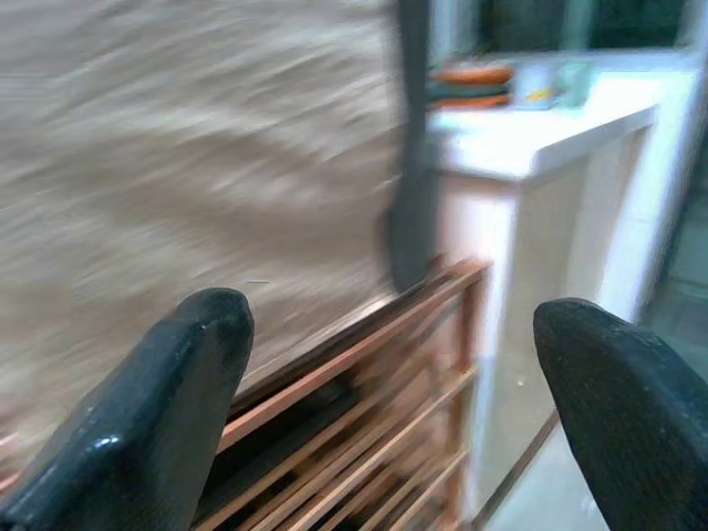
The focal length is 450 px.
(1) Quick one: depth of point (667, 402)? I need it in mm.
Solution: 62
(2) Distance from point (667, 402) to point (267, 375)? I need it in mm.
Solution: 352
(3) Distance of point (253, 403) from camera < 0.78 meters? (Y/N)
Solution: Y.
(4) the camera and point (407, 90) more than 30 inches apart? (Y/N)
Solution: N.
